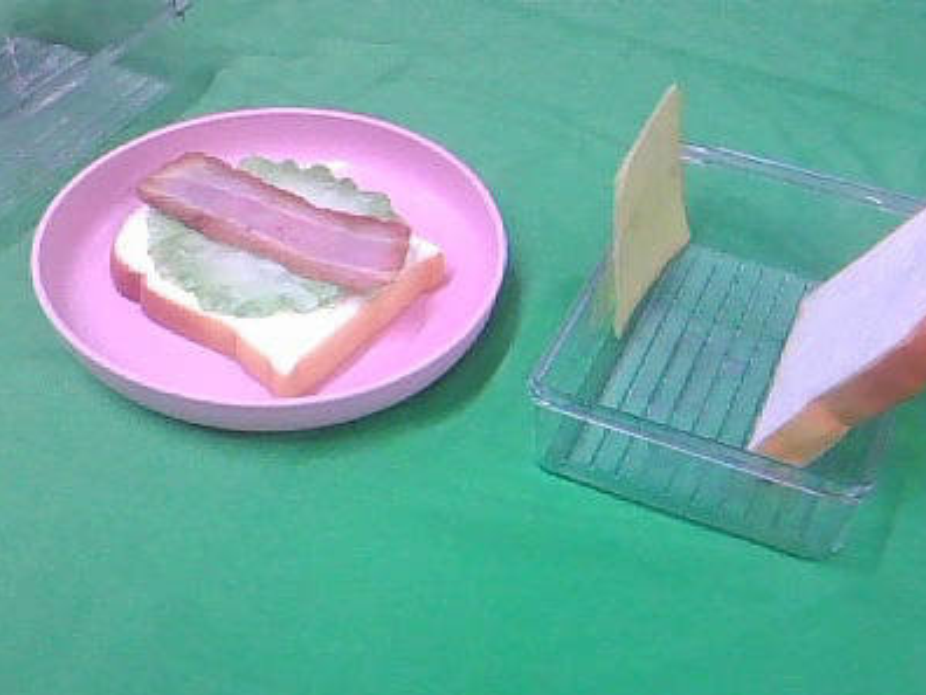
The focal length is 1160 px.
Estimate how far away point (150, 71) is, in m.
0.661
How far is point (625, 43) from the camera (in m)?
0.708
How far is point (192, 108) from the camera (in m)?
0.639
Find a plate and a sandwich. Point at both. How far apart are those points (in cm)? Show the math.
Plate: pixel (148, 363), depth ≈ 49.7 cm
Sandwich: pixel (274, 263), depth ≈ 50.7 cm
Offset in the image plane ≈ 6.9 cm
Depth offset = 50.7 − 49.7 = 1.0 cm
Straight-line distance = √(offset in the image plane² + depth offset²) = √(6.9² + 1.0²) = 7.0 cm
